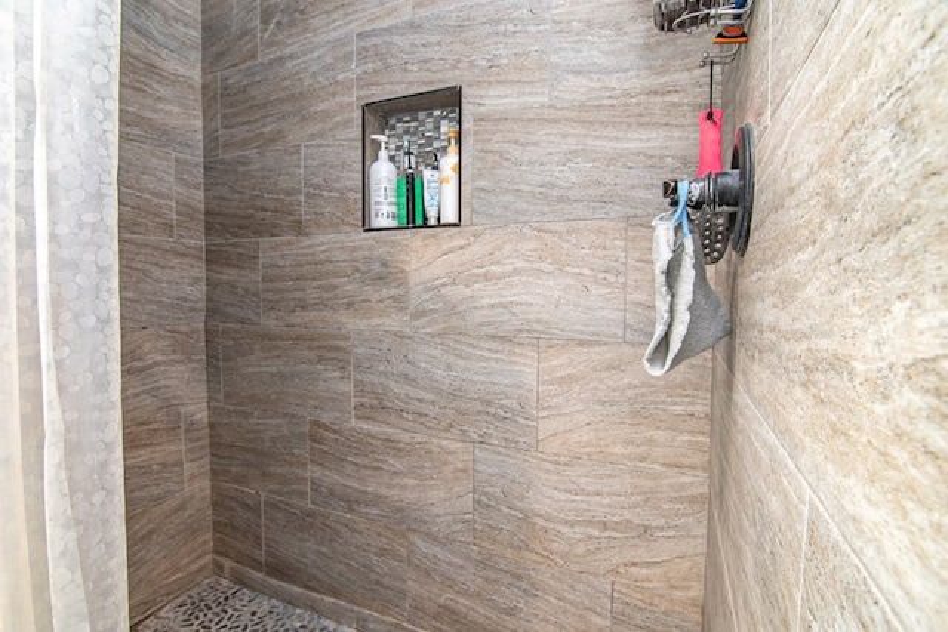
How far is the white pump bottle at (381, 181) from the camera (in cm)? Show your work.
Opposite edges: (382, 134), (383, 228)
Real span ≈ 29.6 cm
Span in the image = sqrt((383 - 382)^2 + (228 - 134)^2) = 94 px
Focal length ≈ 450 px
Distance from the camera = focal length * real span / span in the image = 450 * 29.6 / 94 = 141.7 cm
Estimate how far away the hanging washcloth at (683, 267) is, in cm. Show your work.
Opposite edges: (685, 180), (671, 371)
Real span ≈ 26.9 cm
Span in the image = sqrt((685 - 671)^2 + (371 - 180)^2) = 192 px
Distance from the camera = focal length * real span / span in the image = 450 * 26.9 / 192 = 63.0 cm
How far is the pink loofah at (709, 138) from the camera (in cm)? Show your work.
Opposite edges: (709, 109), (709, 174)
Real span ≈ 12.6 cm
Span in the image = 174 - 109 = 65 px
Distance from the camera = focal length * real span / span in the image = 450 * 12.6 / 65 = 87.2 cm
